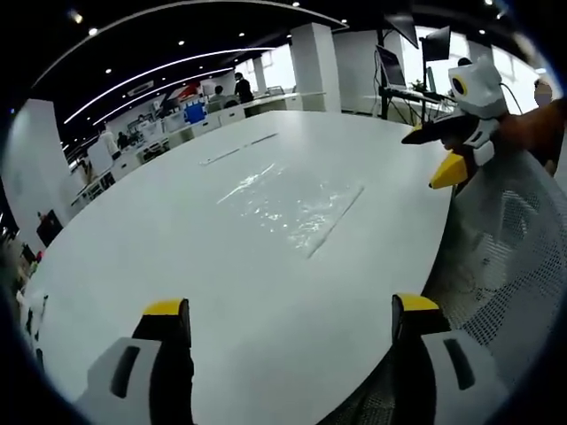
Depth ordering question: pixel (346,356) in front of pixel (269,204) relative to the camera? yes
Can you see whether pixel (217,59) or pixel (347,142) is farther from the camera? pixel (217,59)
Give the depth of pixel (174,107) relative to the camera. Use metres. approximately 4.510 m
